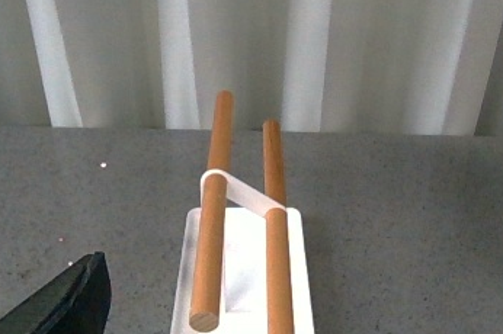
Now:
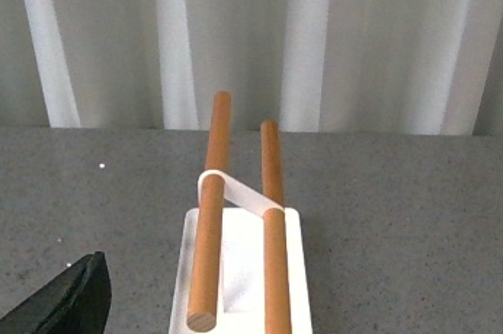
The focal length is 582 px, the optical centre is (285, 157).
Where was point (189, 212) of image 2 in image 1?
[191, 212]
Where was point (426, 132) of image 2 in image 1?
[428, 132]
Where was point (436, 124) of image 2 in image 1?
[438, 123]
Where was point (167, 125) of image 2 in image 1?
[169, 124]
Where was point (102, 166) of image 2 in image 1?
[103, 165]
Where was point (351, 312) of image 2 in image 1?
[352, 312]
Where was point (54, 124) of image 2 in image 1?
[55, 123]
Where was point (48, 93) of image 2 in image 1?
[50, 92]
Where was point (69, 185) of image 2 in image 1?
[70, 184]
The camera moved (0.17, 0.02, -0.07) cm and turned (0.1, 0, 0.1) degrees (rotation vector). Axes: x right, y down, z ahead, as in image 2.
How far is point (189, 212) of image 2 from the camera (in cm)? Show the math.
Same point in image 1: (191, 212)
Lens distortion: small
Corrected for the turn = (191, 212) rotated by (-0.1, 0, -0.1) degrees = (191, 213)
Disparity in x = 191 - 189 = 2 px, too small to triangulate
Depth by eye ~ 56.1 cm
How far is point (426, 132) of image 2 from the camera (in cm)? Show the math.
Same point in image 1: (428, 132)
Lens distortion: small
Corrected for the turn = (428, 132) rotated by (-0.1, 0, -0.1) degrees = (428, 133)
Disparity in x = 428 - 426 = 2 px, too small to triangulate
Depth by eye ~ 73.8 cm
